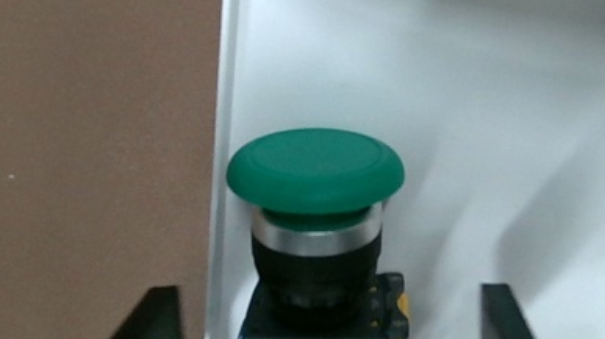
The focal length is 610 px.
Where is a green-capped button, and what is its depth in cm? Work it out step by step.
Position in the image: (300, 171)
Edge pixels: (227, 172), (404, 172)
Size in pixels = 404 - 227 = 177 px
True size ≈ 3.9 cm
Distance from the camera = focal length · true size / size in pixels = 610 · 3.9 / 177 = 13.4 cm
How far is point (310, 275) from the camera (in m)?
0.13
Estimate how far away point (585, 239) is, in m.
0.18
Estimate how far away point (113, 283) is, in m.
0.25
